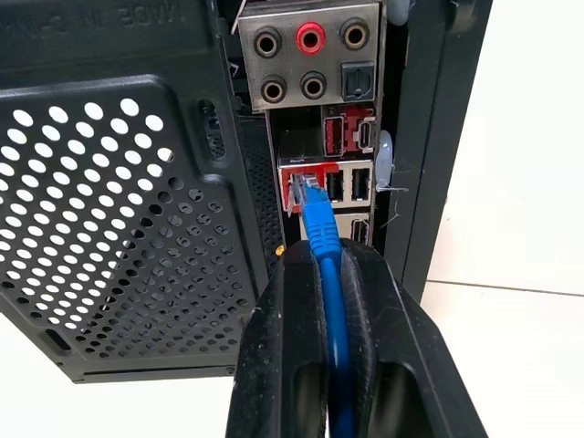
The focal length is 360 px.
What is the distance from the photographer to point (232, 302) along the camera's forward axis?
16.5cm

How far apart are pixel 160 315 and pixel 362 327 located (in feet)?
0.434

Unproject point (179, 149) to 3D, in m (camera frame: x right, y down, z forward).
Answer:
(-0.035, -0.023, 0.115)

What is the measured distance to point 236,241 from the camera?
0.141 m

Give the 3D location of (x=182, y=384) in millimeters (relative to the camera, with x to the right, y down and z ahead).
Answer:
(-59, 92, 201)

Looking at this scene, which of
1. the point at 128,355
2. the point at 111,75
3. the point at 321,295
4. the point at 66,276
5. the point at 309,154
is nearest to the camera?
the point at 321,295

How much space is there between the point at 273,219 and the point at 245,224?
1.0 cm

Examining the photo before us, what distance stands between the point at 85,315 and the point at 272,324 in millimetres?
141

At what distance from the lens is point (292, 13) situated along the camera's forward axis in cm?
9.6

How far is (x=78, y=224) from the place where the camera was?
0.437 ft

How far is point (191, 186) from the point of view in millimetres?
125

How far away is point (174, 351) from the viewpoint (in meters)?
0.189

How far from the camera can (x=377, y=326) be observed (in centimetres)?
6.1

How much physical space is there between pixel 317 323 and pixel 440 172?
0.082 m

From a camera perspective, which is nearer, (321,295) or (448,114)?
(321,295)

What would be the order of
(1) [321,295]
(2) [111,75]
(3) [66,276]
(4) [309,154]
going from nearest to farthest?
(1) [321,295]
(2) [111,75]
(4) [309,154]
(3) [66,276]

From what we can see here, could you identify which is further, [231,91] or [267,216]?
[267,216]

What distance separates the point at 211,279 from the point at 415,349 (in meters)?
0.111

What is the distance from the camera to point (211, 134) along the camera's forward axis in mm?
117

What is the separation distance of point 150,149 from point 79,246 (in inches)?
2.19

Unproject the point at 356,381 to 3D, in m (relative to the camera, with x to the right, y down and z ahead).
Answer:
(0.012, 0.028, 0.063)

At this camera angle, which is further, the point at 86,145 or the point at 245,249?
the point at 245,249

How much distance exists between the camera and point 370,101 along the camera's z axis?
0.112 metres
